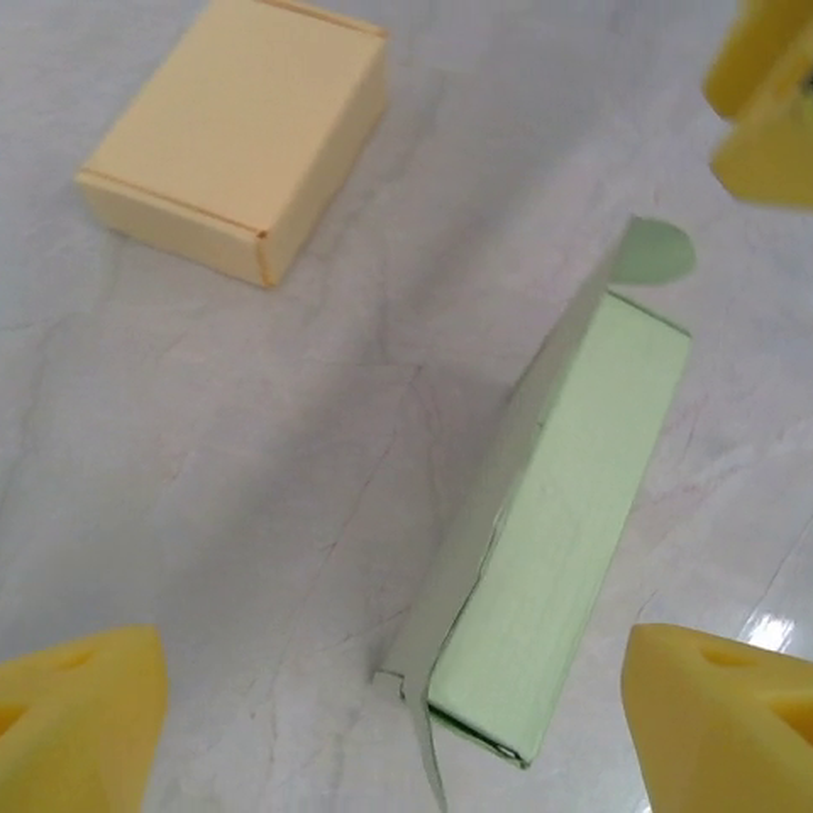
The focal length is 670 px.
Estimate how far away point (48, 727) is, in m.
0.064
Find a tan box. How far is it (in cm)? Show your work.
Location: (219, 170)
Endpoints: (157, 71), (338, 187)
Apparent size = sqrt((338 - 157)^2 + (187 - 71)^2) = 215 px
True size ≈ 11.0 cm
Distance = focal length * true size / apparent size = 670 * 11.0 / 215 = 34.3 cm
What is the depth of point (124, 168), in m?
0.320
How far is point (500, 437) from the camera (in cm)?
29.1
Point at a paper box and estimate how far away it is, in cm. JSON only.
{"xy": [483, 652], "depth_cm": 18.2}
